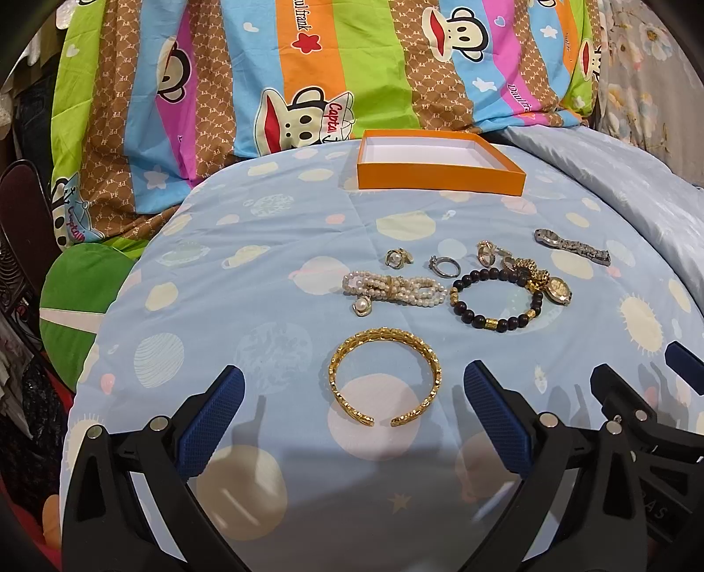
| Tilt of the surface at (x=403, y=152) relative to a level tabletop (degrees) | 2 |
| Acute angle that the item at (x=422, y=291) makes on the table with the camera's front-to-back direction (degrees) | 76 |
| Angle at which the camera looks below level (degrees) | 45 |
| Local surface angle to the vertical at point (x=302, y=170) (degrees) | 90 |
